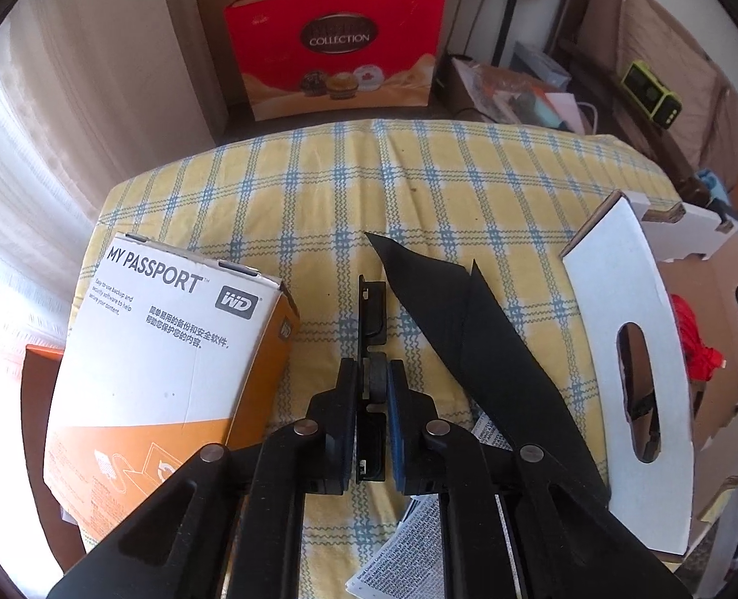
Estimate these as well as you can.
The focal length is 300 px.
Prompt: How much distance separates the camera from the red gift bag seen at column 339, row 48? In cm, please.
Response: 35

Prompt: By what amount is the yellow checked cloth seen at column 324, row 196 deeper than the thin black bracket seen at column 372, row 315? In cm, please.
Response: 3

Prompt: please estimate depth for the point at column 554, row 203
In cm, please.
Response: 17

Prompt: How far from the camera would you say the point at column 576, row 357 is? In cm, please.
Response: 13

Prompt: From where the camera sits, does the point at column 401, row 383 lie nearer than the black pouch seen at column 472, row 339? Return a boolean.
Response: true

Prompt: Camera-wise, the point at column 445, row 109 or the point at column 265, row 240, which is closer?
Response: point at column 265, row 240

